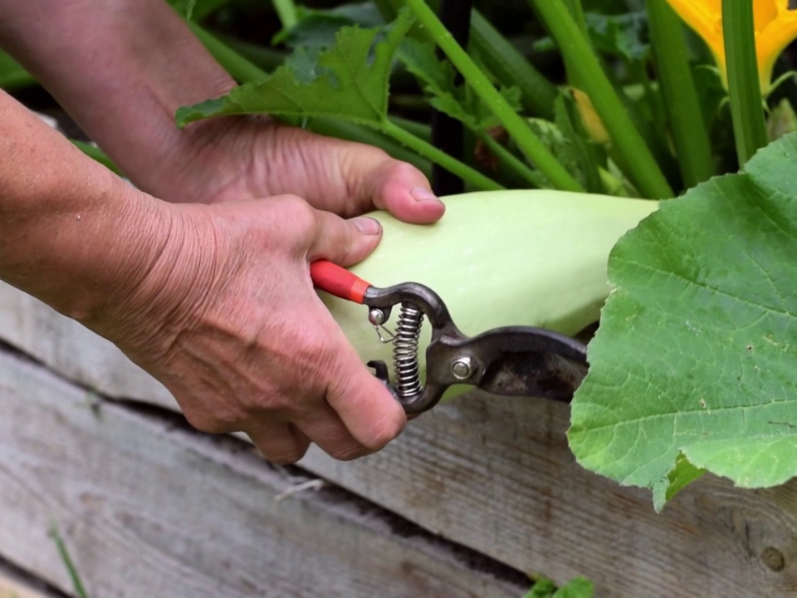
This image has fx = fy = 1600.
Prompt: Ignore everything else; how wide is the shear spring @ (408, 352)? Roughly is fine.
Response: The true width of the shear spring @ (408, 352) is 1 centimetre.

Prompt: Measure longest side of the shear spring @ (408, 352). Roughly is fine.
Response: The real-world length of the shear spring @ (408, 352) comes to approximately 4 centimetres.

